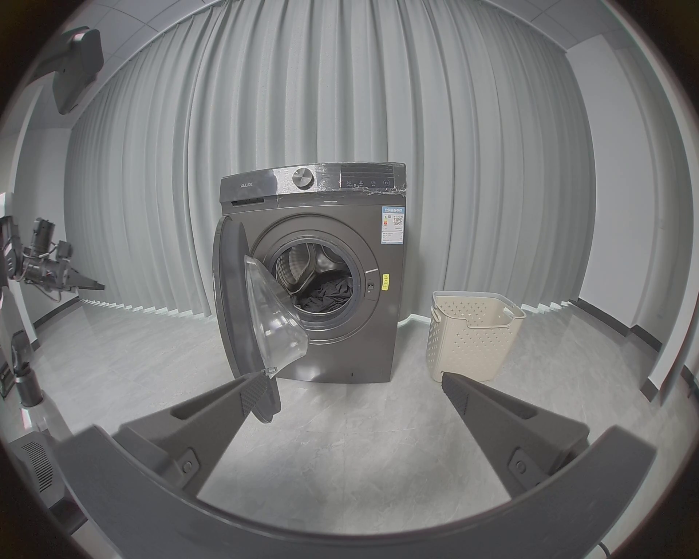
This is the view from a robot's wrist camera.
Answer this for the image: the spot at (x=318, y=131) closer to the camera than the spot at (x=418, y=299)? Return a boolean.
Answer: True
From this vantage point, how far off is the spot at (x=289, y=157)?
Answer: 93.9 cm
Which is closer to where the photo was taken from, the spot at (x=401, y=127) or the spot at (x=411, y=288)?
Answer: The spot at (x=401, y=127)
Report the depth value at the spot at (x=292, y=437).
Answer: 52.0 cm
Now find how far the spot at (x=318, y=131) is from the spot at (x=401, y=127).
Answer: 46.8 cm
